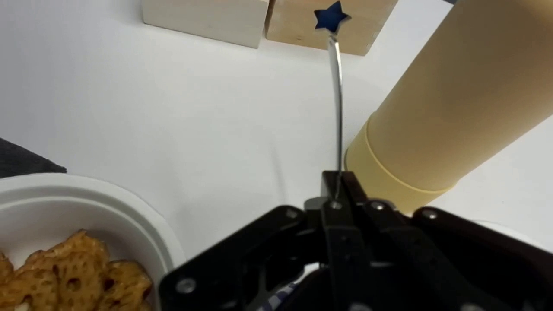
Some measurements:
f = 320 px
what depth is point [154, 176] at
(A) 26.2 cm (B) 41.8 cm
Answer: A
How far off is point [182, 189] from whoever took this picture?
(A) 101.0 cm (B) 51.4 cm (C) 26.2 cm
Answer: C
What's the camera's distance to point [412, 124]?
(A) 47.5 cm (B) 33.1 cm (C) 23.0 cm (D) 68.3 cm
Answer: C
